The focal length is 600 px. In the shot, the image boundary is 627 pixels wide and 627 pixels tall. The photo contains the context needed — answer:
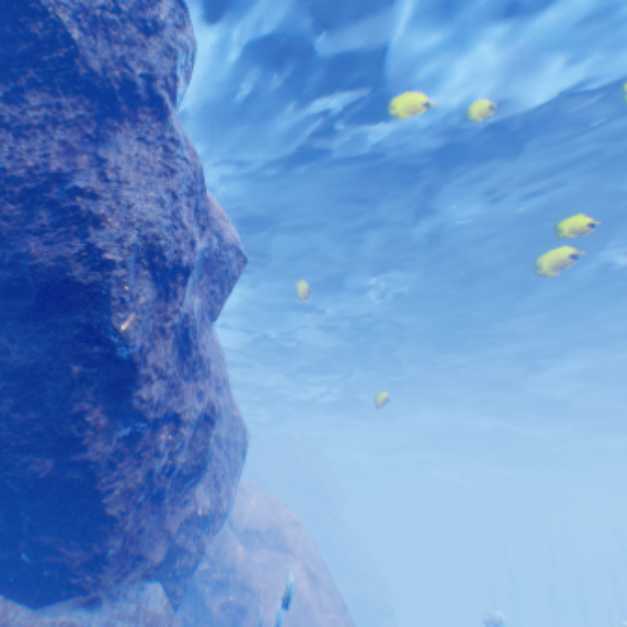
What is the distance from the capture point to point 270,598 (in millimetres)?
15524

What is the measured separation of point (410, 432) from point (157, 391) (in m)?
40.3

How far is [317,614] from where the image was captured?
16378 mm

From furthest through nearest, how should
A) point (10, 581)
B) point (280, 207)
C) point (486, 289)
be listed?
point (486, 289)
point (280, 207)
point (10, 581)

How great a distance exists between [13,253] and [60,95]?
192cm

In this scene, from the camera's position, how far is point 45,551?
7478 mm

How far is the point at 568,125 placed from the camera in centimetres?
1372

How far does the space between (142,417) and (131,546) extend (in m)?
2.05

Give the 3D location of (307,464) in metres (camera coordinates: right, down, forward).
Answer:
(-0.83, 10.73, 45.86)

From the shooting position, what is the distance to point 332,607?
56.1 ft

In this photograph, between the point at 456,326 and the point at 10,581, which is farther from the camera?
the point at 456,326

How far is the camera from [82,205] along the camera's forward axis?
6114mm

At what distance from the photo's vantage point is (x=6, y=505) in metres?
7.29

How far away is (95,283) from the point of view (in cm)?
614

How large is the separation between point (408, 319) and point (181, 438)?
57.6ft

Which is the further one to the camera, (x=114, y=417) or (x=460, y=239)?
(x=460, y=239)

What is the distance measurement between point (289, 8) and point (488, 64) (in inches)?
163

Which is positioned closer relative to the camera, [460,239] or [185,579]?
[185,579]

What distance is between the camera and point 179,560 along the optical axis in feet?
33.2

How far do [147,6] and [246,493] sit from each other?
15.1m

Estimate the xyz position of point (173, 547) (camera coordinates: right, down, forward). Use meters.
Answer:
(-2.32, 3.73, 9.90)

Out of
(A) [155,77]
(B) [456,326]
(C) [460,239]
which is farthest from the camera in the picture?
(B) [456,326]

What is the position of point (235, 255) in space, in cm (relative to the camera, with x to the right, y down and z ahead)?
(-125, -92, 922)
